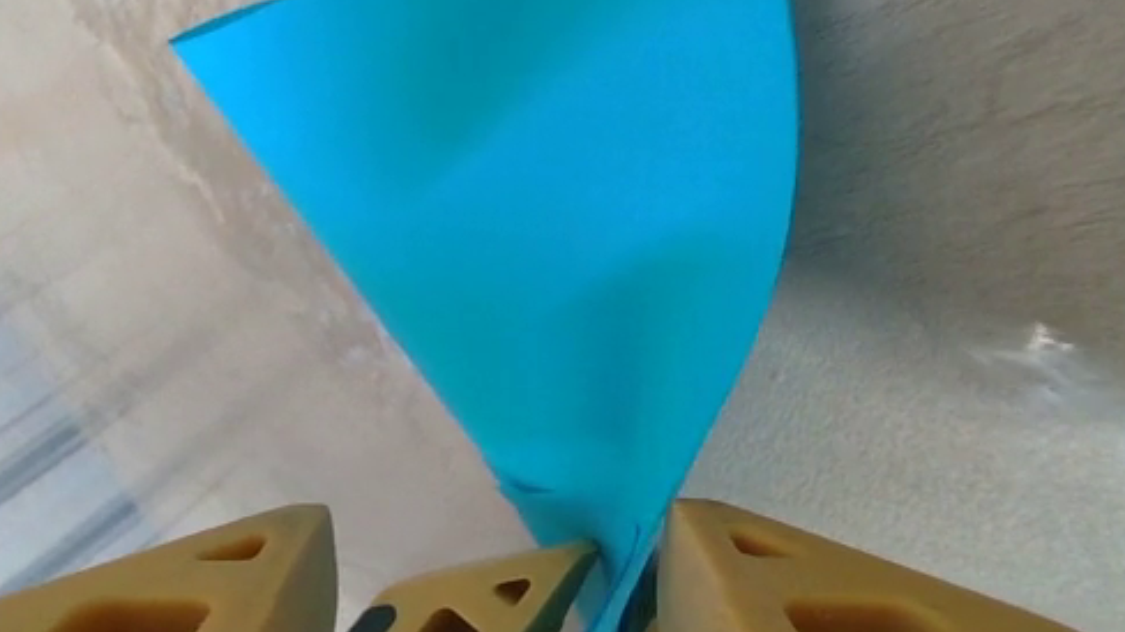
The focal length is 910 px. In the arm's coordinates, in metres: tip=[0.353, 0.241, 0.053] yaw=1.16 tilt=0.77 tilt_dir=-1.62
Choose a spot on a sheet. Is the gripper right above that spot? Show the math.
Sheet: pixel (547, 199)
Spot straight below the gripper: (699, 343)
Gap right in the image ≈ -0.025 m
Gap up in the image ≈ 0.010 m
Image right, in the arm's axes = (cos(yaw), sin(yaw)) = (cos(1.16), sin(1.16)) = (0.399, 0.917)
Image up, in the arm's axes = (-sin(yaw), cos(yaw)) = (-0.917, 0.399)
Move = gap right × image right + gap up × image up = -0.025 × (0.399, 0.917) + 0.010 × (-0.917, 0.399) = (-0.019, -0.019) m
New position = tip + move = (0.353, 0.241) + (-0.019, -0.019) = (0.334, 0.222) m
Distance to move = √((-0.019)² + (-0.019)²) = 0.027 m
Lined up (within 0.02 m)? 0.027 ≥ 0.02, so no
